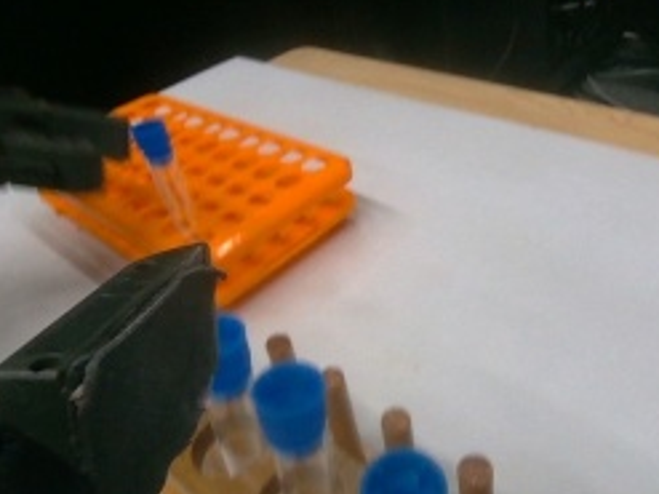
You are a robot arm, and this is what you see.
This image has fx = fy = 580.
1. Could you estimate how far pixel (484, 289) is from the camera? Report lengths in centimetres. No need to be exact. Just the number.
32
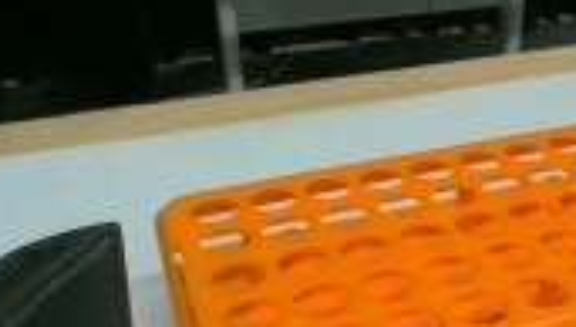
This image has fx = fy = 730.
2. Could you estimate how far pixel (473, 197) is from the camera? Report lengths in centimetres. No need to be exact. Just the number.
29
